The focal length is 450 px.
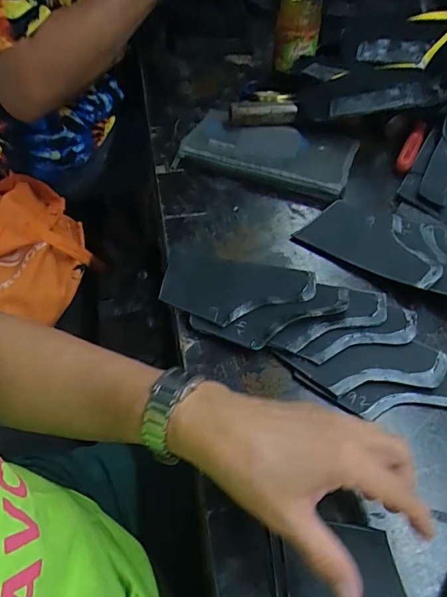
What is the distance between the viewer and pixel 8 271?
67.0 centimetres

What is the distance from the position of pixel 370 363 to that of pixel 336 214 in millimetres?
190

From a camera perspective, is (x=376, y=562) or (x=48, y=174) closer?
(x=376, y=562)

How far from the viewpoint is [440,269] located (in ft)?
1.40

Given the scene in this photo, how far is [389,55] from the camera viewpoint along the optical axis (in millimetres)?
600

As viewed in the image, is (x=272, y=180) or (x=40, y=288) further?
(x=40, y=288)

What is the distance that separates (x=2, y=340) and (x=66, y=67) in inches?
15.00

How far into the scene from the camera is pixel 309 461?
24.3 cm

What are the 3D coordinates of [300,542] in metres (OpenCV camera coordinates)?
(0.043, 0.137, 0.244)

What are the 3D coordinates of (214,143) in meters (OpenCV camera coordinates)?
(-0.011, -0.193, 0.569)

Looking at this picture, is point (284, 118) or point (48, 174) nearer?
point (284, 118)

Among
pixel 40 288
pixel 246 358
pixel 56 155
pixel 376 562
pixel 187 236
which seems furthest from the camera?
pixel 56 155

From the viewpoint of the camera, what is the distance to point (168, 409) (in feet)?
0.87

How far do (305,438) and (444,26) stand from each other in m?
0.57

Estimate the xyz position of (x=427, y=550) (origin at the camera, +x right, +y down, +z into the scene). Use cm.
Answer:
(14.1, 17.4, 30.1)

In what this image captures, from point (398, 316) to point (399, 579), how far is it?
20.9 cm

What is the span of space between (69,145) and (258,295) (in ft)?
1.69

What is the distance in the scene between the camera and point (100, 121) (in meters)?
0.78

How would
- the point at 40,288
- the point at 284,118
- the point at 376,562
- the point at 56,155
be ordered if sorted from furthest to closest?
the point at 56,155 > the point at 40,288 > the point at 284,118 > the point at 376,562

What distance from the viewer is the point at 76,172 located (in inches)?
31.63

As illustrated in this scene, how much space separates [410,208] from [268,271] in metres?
0.19

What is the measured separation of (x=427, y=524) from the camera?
0.26 m

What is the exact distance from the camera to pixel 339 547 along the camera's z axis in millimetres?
246
